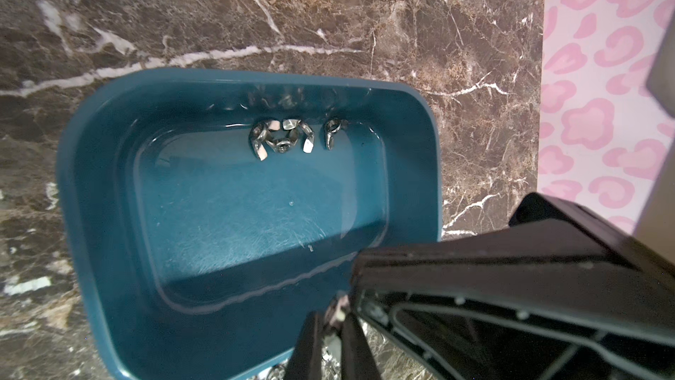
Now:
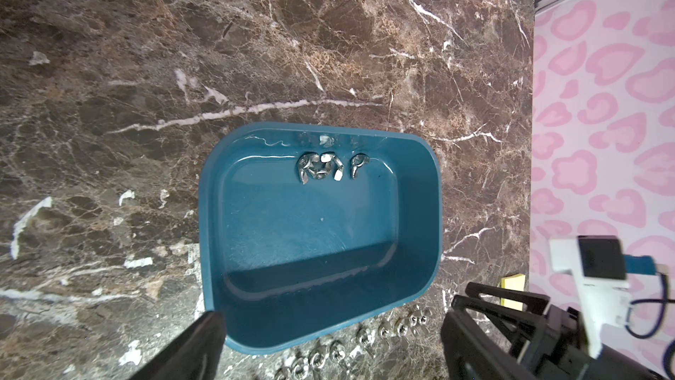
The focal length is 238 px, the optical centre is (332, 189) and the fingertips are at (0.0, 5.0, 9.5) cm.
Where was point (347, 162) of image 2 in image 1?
[320, 128]
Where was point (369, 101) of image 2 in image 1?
[344, 47]
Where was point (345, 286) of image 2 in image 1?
[326, 281]
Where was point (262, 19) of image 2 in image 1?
out of view
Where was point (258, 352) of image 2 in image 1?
out of view
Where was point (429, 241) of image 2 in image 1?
[426, 216]
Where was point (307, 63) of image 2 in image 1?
out of view
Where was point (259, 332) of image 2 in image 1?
[202, 363]
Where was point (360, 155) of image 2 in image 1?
[336, 118]
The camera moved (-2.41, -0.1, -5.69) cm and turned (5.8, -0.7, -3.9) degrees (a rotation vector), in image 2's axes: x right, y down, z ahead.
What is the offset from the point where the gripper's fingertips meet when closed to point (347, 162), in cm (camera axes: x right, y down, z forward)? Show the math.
Match in image 1: (320, 128)
Lens distortion: small
Without the rotation = (320, 128) rotated by (-5.8, 0.7, 3.9) degrees = (326, 153)
Parallax in x = 326 − 347 = -21 px
Pixels from centre = 326 − 332 = -6 px
Depth = (focal length × move right − pixels from centre × move ahead) ÷ parallax = (238 × (-2.41) − (-6) × (-5.69)) ÷ (-21) = (-573.58 − 34.14) ÷ (-21) = -607.72 ÷ (-21) = 28.9 cm
Right of the camera ≈ 1.9 cm
Down from the camera ≈ -3.1 cm
From the fingertips = (right, down, depth) − fingertips = (1.9, -3.1, 28.9) − (0.0, 5.0, 9.5) = (1.9, -8.1, 19.4) cm
Would closing now pinch that exact spot? no
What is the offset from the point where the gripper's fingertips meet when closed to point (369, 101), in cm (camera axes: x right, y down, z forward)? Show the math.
Match in image 1: (344, 47)
Lens distortion: small
Without the rotation = (344, 47) rotated by (-5.8, 0.7, 3.9) degrees = (355, 79)
Parallax in y = 79 − 101 = -22 px
Pixels from centre = 79 − 189 = -110 px
Depth = (focal length × move down − pixels from centre × move ahead) ÷ parallax = (238 × (-0.1) − (-110) × (-5.69)) ÷ (-22) = (-23.8 − 625.9) ÷ (-22) = -649.7 ÷ (-22) = 29.5 cm
Right of the camera ≈ 4.7 cm
Down from the camera ≈ -10.1 cm
From the fingertips = (right, down, depth) − fingertips = (4.7, -10.1, 29.5) − (0.0, 5.0, 9.5) = (4.7, -15.1, 20.0) cm
Would closing now pinch that exact spot? no
